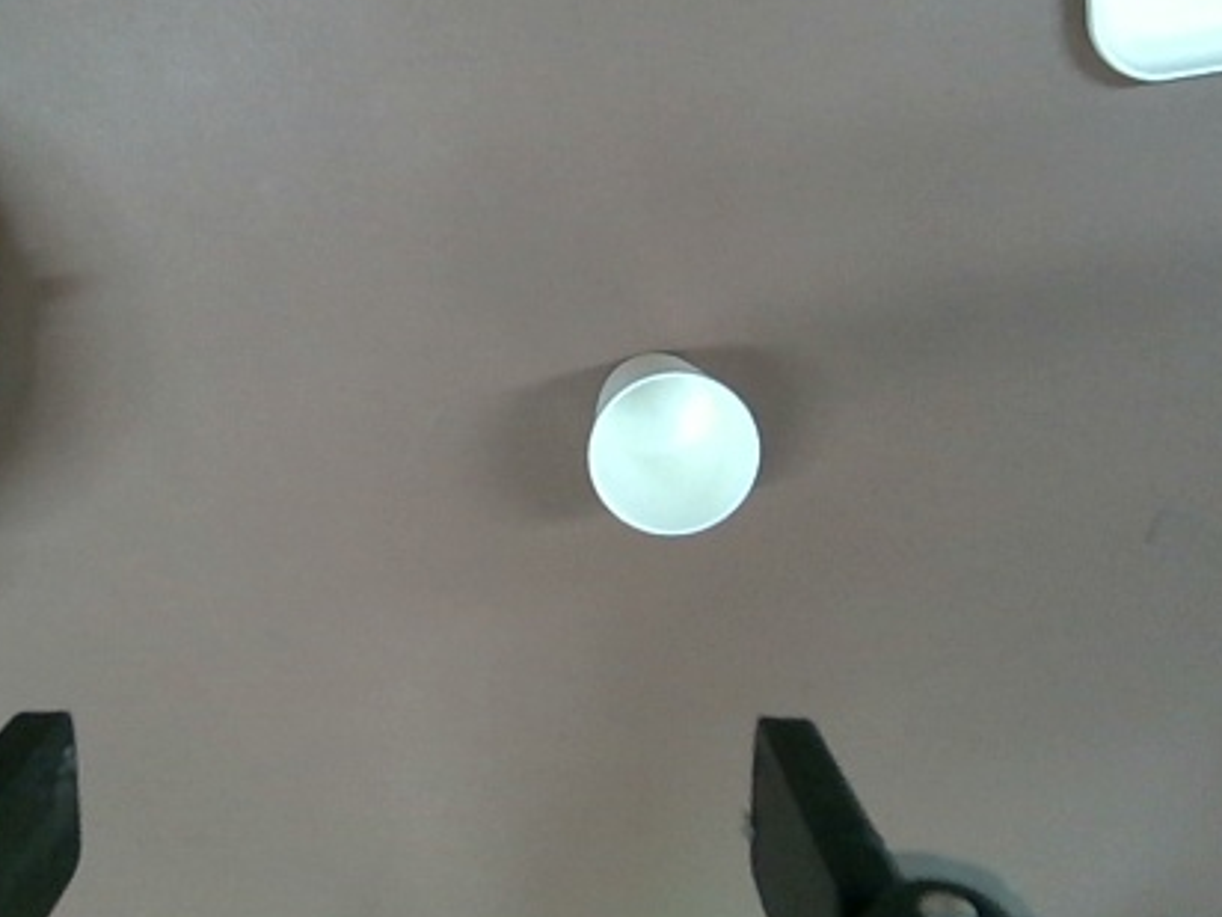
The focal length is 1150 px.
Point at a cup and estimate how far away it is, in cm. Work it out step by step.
Location: (671, 437)
Endpoints: (598, 405), (744, 497)
Size in the image = √((744 − 598)² + (497 − 405)²) = 173 px
Physical size ≈ 7.6 cm
Depth = focal length × physical size ÷ size in the image = 1150 × 7.6 ÷ 173 = 50.5 cm
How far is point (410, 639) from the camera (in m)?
0.633
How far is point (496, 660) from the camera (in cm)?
63.4
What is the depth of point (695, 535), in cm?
61.5
